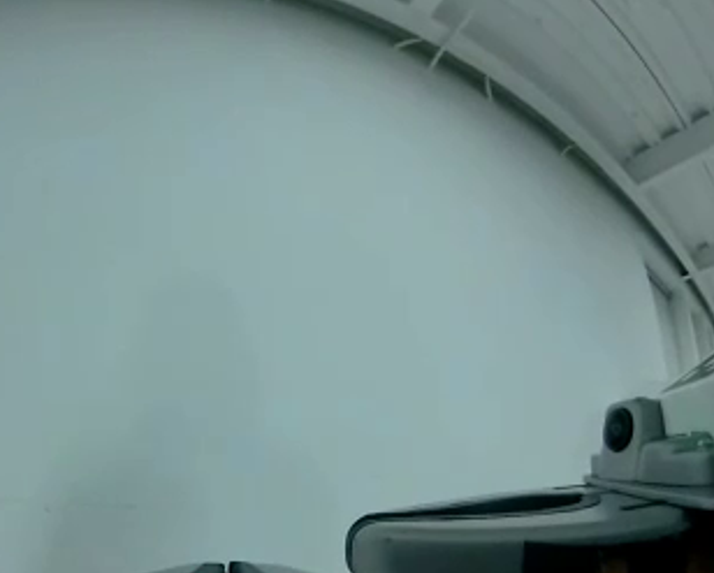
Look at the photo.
- Compute the depth of pixel [147, 237] in camera coordinates.
- 68 cm.
- For my depth test, please say which of pixel [272, 189] and pixel [258, 546] is the farther object.
- Pixel [272, 189].
- closer to camera: pixel [59, 335] or pixel [471, 219]?
- Pixel [59, 335].
- Pixel [464, 156] — depth?
- 148 cm.
- From this vantage point, how far off is pixel [45, 161]?
- 62 cm.
